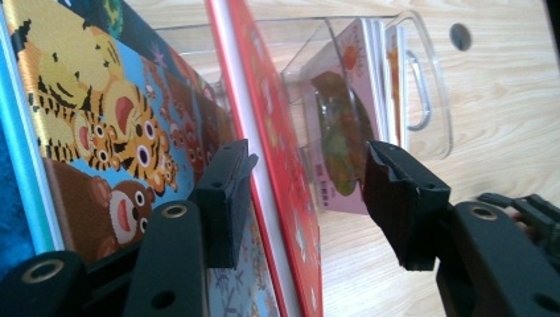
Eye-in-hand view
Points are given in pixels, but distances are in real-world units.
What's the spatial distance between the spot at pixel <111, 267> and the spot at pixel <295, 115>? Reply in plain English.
It's about 317 mm.
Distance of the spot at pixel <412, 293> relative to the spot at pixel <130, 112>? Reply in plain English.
I'd say 428 mm.
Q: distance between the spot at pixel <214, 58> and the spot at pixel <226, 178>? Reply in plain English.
About 299 mm.
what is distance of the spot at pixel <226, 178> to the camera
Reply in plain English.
79 mm or so.
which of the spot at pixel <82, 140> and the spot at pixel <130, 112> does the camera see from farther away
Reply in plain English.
The spot at pixel <130, 112> is the farther one.
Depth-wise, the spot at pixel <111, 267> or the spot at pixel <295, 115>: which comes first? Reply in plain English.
The spot at pixel <111, 267>, by the look of it.
